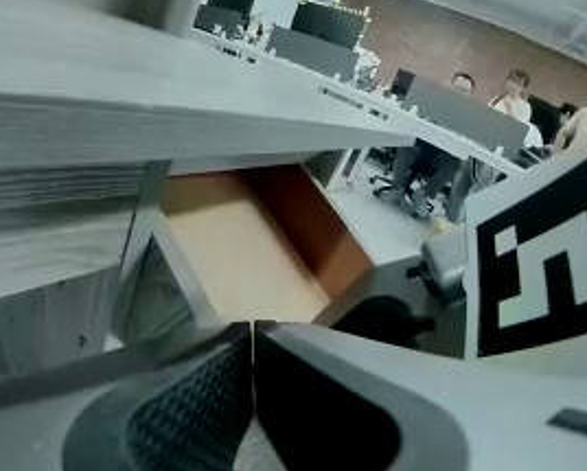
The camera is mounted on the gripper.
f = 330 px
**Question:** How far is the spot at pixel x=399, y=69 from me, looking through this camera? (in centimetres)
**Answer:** Close to 433.1cm.

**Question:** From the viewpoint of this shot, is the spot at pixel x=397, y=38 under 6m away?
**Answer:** yes

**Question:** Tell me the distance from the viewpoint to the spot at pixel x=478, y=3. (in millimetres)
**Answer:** 3582mm from the camera.

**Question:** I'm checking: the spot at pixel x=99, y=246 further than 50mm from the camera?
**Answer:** yes

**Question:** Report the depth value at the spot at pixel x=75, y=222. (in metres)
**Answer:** That's 0.100m.

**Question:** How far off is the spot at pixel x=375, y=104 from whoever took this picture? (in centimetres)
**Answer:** Depth: 214.1cm.

